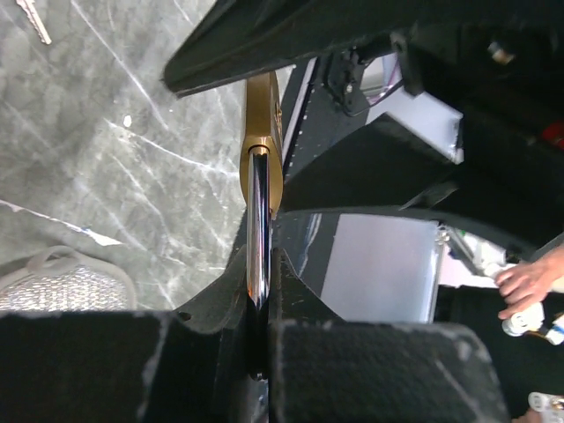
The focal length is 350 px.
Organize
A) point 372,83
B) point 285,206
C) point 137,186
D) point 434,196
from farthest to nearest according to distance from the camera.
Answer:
point 372,83, point 137,186, point 285,206, point 434,196

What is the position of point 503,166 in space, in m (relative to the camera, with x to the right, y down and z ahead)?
(0.087, -0.018, 0.134)

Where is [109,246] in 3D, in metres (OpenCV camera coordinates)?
(-0.122, 0.023, 0.245)

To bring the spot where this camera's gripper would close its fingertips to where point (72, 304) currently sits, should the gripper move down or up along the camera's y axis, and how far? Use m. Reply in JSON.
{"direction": "down", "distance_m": 0.039}

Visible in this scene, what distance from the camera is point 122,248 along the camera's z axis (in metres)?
0.252

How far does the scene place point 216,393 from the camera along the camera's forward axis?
0.187ft

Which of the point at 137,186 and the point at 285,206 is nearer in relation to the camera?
the point at 285,206

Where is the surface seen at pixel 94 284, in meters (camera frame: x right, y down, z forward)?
(-0.122, 0.046, 0.225)

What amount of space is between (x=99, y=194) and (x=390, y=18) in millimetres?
224

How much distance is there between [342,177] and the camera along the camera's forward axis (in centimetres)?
17.4

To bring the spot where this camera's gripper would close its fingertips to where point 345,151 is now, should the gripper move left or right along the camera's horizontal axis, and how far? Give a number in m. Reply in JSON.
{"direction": "right", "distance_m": 0.040}

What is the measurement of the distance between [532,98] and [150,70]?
0.247m

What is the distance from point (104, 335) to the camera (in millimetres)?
33

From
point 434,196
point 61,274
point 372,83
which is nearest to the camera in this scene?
point 434,196

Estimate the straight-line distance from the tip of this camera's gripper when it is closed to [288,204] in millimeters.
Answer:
40

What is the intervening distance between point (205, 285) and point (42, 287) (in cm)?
13.2

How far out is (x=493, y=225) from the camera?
0.455ft

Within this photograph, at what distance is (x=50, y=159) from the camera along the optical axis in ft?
0.710

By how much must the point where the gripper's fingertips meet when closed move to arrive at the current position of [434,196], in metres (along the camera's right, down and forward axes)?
(0.074, -0.025, 0.003)

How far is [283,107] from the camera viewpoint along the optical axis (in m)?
0.381

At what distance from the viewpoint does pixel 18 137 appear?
20.4cm

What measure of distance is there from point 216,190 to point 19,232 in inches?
5.92

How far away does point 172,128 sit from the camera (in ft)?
0.915

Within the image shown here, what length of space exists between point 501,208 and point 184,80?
0.131 m

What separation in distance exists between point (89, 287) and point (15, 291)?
0.129ft

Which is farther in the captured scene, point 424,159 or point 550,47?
point 424,159

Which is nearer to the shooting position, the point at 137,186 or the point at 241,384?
the point at 241,384
